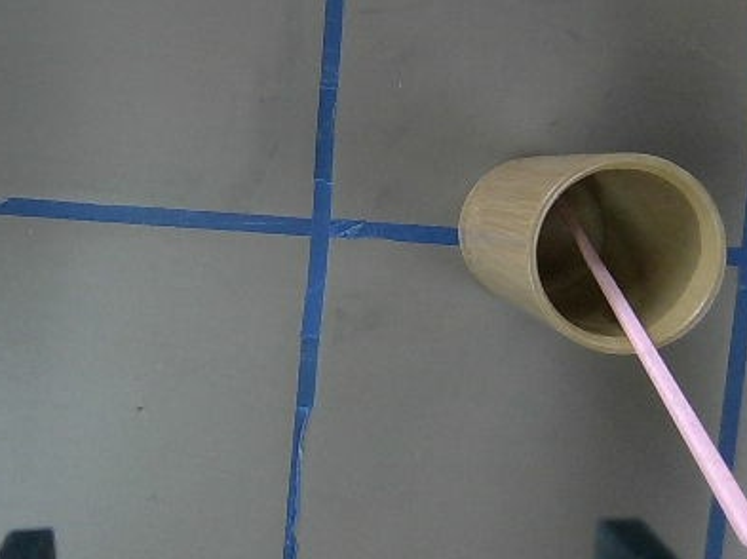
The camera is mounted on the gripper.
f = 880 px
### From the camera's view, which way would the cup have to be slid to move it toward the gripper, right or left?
Left

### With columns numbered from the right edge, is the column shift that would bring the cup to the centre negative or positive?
Positive

